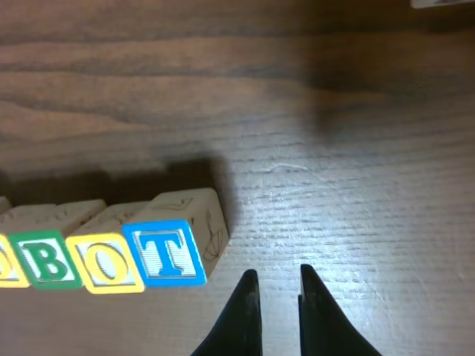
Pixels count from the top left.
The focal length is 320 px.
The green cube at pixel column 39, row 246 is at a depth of 140 millimeters.
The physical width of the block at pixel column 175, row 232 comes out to 41 millimeters.
